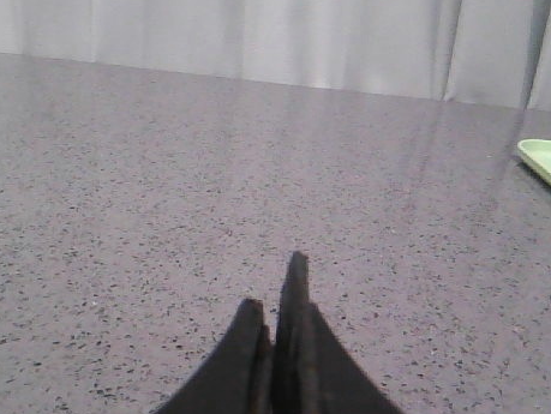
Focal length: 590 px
I need to know if point (376, 219) is closer than 53 cm to the camera. yes
distance from point (185, 397) to point (121, 49), in centimeters? Number only. 70.1
Which of these two is further from the camera: point (183, 16), point (148, 286)? point (183, 16)
For the log: distance between point (148, 286) and point (183, 16), in centimeters? Number only. 50.4
please estimate depth for point (185, 397)
(in centimeters) Number only. 8.2
